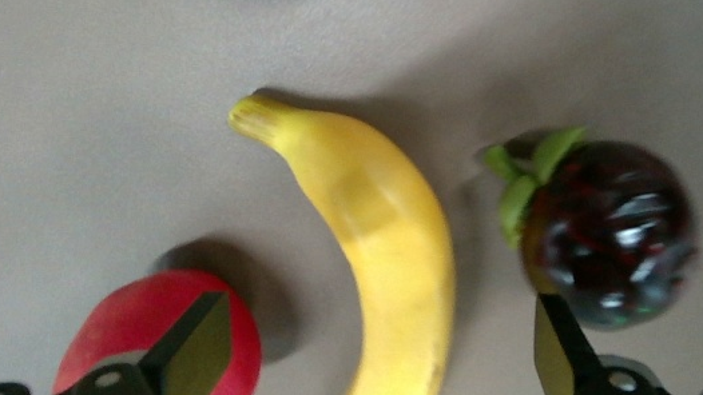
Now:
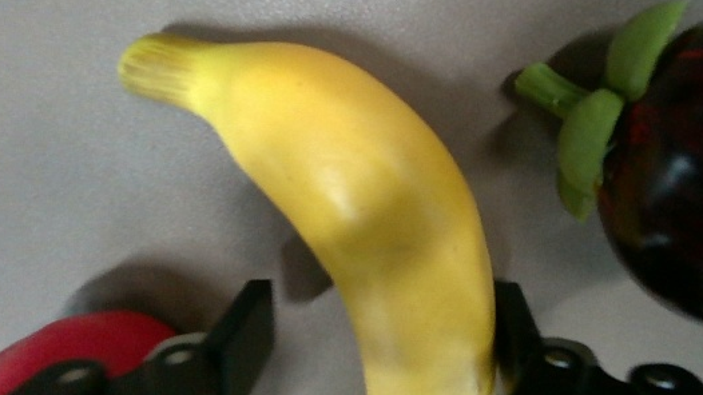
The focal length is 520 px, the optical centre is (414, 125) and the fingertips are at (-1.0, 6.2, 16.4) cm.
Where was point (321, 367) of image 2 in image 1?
[330, 327]
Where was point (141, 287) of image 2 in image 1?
[209, 255]
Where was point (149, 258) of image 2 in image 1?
[219, 236]
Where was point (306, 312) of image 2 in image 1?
[325, 286]
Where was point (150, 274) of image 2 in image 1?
[218, 247]
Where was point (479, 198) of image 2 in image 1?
[453, 226]
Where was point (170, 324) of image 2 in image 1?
[228, 283]
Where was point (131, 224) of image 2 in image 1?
[212, 212]
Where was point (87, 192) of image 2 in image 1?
[185, 187]
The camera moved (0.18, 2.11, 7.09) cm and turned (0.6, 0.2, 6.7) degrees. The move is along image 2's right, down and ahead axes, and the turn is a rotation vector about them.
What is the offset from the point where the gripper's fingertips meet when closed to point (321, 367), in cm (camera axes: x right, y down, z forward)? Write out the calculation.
Match in image 1: (330, 327)
Lens distortion: small
Without the rotation = (330, 327) rotated by (-0.6, -0.2, -6.7) degrees = (352, 342)
Shift in x = 352 - 321 = 31 px
Pixels from centre = 352 - 414 = -62 px
Depth = (focal length * move right - pixels from centre * move ahead) / shift = (520 * 0.18 - (-62) * 7.09) / 31 = (93.6 - (-439.58)) / 31 = 533.18 / 31 = 17.2 cm
Right of the camera = (x - centre x) * depth / focal length = (321 - 414) * 17.2 / 520 = -3.1 cm
Down from the camera = (y - centre y) * depth / focal length = (367 - 125) * 17.2 / 520 = 8.0 cm
From the fingertips = (right, down, depth) - fingertips = (-3.1, 8.0, 17.2) - (-1.0, 6.2, 16.4) = (-2.1, 1.8, 0.8) cm
Would closing now pinch that exact spot? no
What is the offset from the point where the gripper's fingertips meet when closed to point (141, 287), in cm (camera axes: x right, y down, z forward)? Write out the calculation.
Match in image 1: (209, 255)
Lens distortion: small
Without the rotation = (209, 255) rotated by (-0.6, -0.2, -6.7) degrees = (223, 284)
Shift in x = 223 - 141 = 82 px
Pixels from centre = 223 - 414 = -191 px
Depth = (focal length * move right - pixels from centre * move ahead) / shift = (520 * 0.18 - (-191) * 7.09) / 82 = (93.6 - (-1354.19)) / 82 = 1447.79 / 82 = 17.7 cm
Right of the camera: about -9.5 cm
Down from the camera: about 5.5 cm
From the fingertips = (right, down, depth) - fingertips = (-9.5, 5.5, 17.7) - (-1.0, 6.2, 16.4) = (-8.5, -0.7, 1.3) cm
Would closing now pinch that exact spot? no
